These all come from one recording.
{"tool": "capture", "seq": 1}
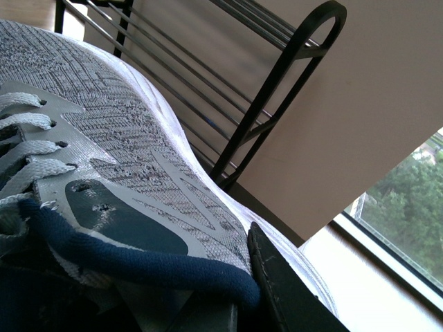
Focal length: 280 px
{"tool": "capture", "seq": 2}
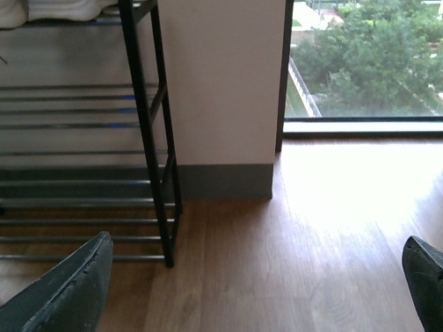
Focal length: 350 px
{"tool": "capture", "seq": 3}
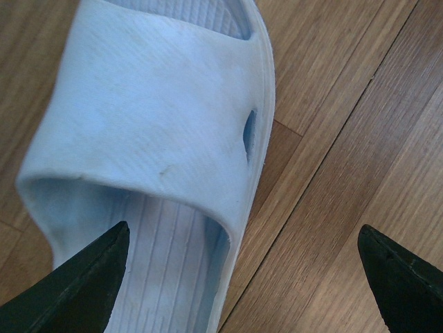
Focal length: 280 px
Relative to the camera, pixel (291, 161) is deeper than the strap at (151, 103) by 65 millimeters.
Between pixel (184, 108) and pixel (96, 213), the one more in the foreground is pixel (184, 108).
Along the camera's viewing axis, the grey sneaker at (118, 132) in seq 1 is 116 millimeters out.
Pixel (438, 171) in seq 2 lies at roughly 1001 millimeters from the camera.
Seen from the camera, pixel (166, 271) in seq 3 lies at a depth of 143 millimeters.
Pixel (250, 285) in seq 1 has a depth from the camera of 65 millimeters.
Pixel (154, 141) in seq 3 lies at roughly 86 millimeters from the camera.
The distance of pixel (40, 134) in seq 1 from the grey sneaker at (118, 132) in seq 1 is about 28 millimeters.
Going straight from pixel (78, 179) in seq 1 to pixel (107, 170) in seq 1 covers 12 millimeters.
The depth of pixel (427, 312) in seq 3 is 69 millimeters.
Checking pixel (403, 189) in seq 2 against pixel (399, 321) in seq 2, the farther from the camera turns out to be pixel (403, 189) in seq 2.
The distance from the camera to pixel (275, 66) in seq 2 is 700 millimeters.
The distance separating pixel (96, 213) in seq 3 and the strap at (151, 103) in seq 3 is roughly 68 millimeters.
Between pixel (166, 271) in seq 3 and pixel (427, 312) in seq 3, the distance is 111 millimeters.
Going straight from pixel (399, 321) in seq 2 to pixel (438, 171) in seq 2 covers 560 millimeters.
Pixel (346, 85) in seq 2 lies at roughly 1172 millimeters from the camera.
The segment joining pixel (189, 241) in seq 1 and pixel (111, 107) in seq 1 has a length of 83 millimeters.
